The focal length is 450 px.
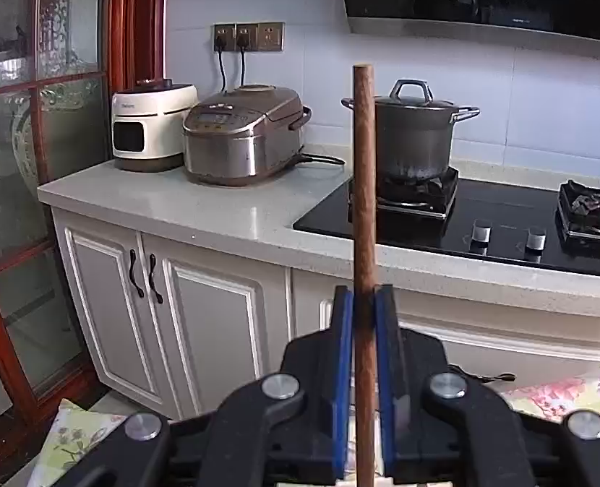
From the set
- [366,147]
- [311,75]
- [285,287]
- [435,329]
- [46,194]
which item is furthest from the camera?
[311,75]

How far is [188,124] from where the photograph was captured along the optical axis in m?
1.04

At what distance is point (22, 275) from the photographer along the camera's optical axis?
124.9 centimetres

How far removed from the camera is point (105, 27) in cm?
130.1

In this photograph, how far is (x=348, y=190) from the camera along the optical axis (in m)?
1.01

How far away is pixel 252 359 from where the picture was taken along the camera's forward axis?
977mm

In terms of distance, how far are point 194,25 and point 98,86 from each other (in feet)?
1.33

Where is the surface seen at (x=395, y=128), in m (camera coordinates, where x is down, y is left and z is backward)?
(-0.225, -0.187, -0.846)

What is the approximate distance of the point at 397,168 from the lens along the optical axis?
2.880 ft

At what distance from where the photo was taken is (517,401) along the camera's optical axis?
1.734 feet

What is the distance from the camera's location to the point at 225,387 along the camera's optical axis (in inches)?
42.16

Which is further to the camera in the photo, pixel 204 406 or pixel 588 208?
pixel 204 406

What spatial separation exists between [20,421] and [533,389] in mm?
1495

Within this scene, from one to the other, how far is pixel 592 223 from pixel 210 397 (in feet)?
3.28

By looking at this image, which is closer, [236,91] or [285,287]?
[285,287]

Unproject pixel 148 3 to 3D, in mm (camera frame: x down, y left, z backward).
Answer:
(-805, 557, -1331)

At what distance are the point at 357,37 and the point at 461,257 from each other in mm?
740

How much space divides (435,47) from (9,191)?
1.31 m

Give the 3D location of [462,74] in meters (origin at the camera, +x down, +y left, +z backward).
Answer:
(-0.444, -0.424, -1.062)

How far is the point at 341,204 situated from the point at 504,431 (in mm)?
879

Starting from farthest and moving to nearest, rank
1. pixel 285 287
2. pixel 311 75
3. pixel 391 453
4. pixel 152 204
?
pixel 311 75 → pixel 152 204 → pixel 285 287 → pixel 391 453

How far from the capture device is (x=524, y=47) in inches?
37.06

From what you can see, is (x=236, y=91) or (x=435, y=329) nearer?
(x=435, y=329)
